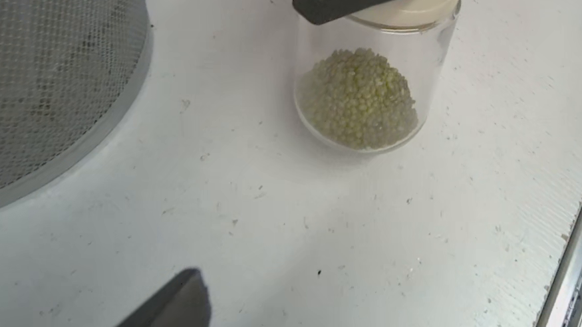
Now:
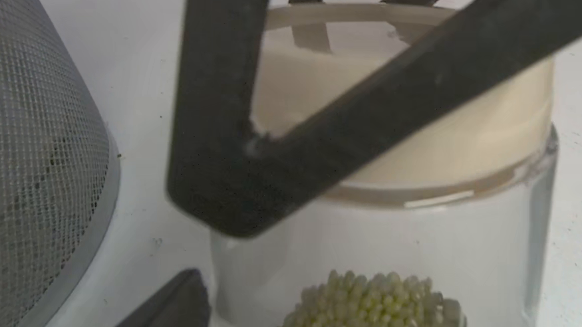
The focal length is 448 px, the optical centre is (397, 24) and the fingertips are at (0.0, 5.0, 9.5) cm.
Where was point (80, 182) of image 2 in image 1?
[129, 37]
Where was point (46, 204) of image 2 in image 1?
[107, 49]
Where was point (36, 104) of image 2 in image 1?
out of view
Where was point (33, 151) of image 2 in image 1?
[104, 1]
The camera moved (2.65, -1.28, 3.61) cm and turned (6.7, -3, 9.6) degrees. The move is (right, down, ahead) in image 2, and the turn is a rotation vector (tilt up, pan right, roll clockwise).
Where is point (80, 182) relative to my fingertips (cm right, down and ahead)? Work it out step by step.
Same point in image 1: (129, 37)
Lens distortion: small
Without the rotation = (129, 37) rotated by (-6.7, 3, -9.6) degrees = (166, 131)
Disparity in x = 166 − 80 = 86 px
Pixels from centre = 166 − 397 = -231 px
Depth = (focal length × move right − pixels from centre × move ahead) ÷ disparity = (448 × 2.65 − (-231) × 3.61) ÷ 86 = (1187.2 − (-833.91)) ÷ 86 = 2021.11 ÷ 86 = 23.5 cm
Right of the camera ≈ -16.8 cm
Down from the camera ≈ 7.8 cm
Offset = (right, down, depth) − fingertips = (-16.8, 7.8, 23.5) − (0.0, 5.0, 9.5) = (-16.8, 2.8, 14.0) cm
Between the fingers? no
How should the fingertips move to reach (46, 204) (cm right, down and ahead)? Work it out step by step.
Same point in image 1: (107, 49)
Lens distortion: small
Without the rotation = (107, 49) rotated by (-6.7, 3, -9.6) degrees = (146, 146)
Disparity in x = 146 − 46 = 100 px
Pixels from centre = 146 − 397 = -251 px
Depth = (focal length × move right − pixels from centre × move ahead) ÷ disparity = (448 × 2.65 − (-251) × 3.61) ÷ 100 = (1187.2 − (-906.11)) ÷ 100 = 2093.31 ÷ 100 = 20.9 cm
Right of the camera ≈ -16.5 cm
Down from the camera ≈ 7.9 cm
Offset = (right, down, depth) − fingertips = (-16.5, 7.9, 20.9) − (0.0, 5.0, 9.5) = (-16.5, 2.9, 11.4) cm
Between the fingers? no
